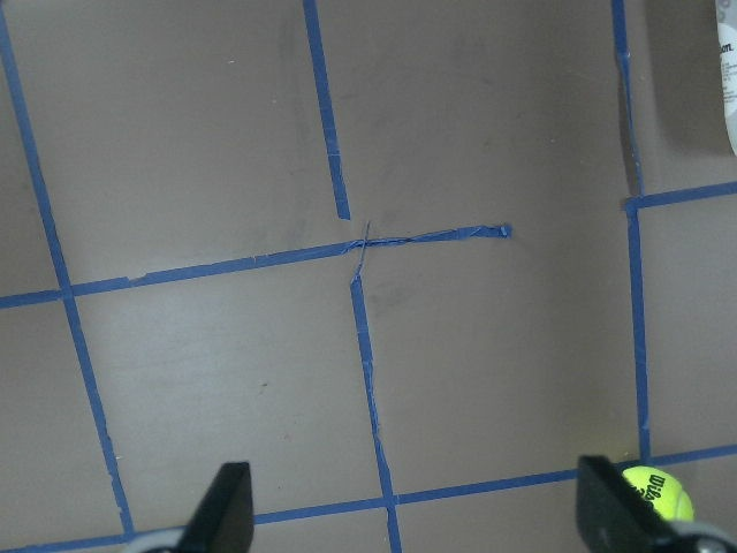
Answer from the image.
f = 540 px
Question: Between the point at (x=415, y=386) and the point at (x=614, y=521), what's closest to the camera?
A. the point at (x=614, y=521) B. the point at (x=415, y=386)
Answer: A. the point at (x=614, y=521)

